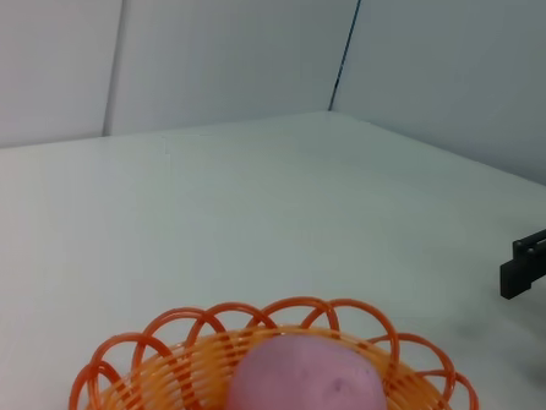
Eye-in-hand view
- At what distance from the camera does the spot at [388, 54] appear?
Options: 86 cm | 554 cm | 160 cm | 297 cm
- 86 cm
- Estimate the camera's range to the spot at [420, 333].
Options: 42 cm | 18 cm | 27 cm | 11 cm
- 42 cm
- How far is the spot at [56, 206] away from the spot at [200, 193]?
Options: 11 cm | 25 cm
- 11 cm
